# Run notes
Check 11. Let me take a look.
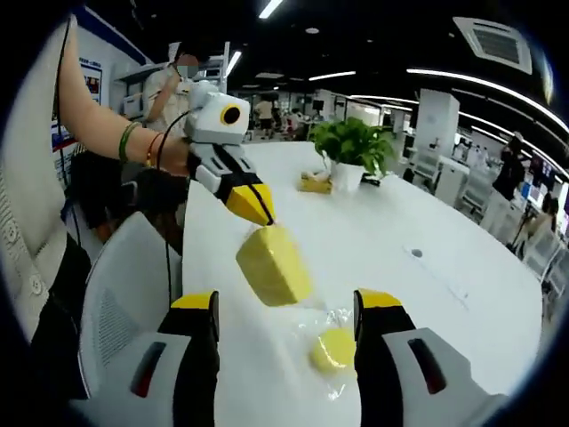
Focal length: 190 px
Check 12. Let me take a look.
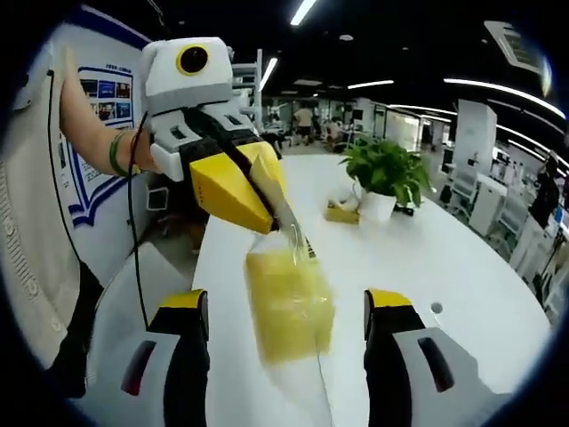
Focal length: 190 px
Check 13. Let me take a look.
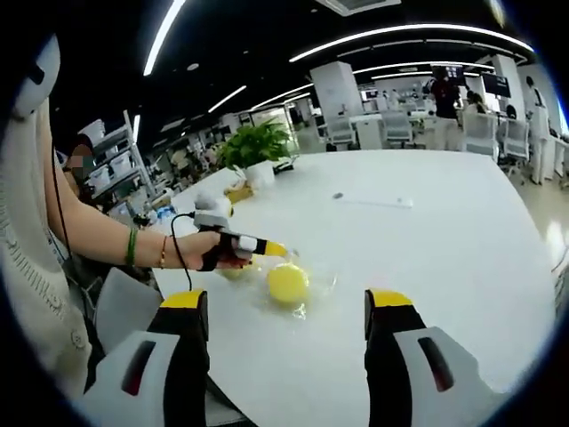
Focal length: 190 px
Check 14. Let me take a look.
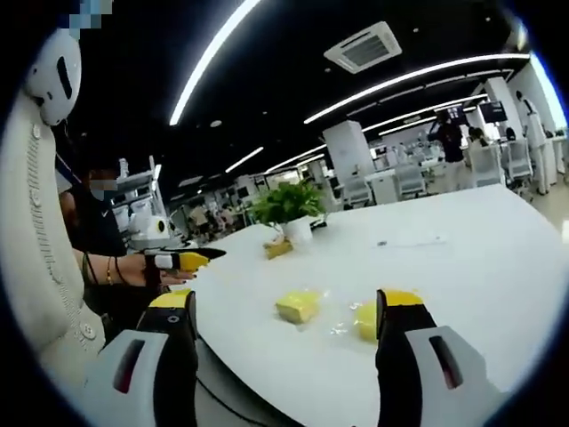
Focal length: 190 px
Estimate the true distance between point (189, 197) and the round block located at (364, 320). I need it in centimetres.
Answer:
605.5 cm
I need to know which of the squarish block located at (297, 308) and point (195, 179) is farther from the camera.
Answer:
point (195, 179)
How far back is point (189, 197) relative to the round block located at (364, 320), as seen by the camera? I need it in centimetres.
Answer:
512.3 cm
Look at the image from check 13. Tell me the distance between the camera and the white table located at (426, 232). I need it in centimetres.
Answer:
33.6 cm
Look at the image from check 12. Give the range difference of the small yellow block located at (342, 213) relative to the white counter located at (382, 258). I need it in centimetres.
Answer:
16.7 cm
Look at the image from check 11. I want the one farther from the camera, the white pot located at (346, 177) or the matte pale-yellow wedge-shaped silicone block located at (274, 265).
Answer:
the white pot
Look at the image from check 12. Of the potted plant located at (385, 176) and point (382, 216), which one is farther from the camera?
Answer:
point (382, 216)
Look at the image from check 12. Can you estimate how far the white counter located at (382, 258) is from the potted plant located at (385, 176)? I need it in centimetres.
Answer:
26.6 cm
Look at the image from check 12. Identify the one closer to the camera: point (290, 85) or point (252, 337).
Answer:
point (252, 337)
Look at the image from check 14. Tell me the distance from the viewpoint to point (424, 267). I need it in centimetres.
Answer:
37.1 cm
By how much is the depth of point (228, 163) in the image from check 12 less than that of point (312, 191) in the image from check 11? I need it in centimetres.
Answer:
68.6 cm
